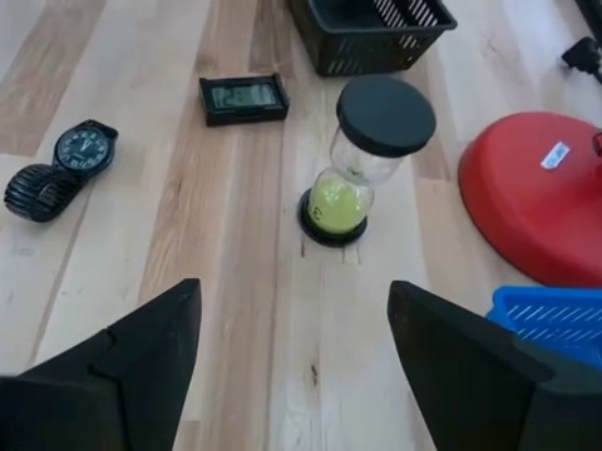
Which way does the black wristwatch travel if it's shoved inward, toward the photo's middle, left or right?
right
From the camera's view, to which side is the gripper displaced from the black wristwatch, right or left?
right
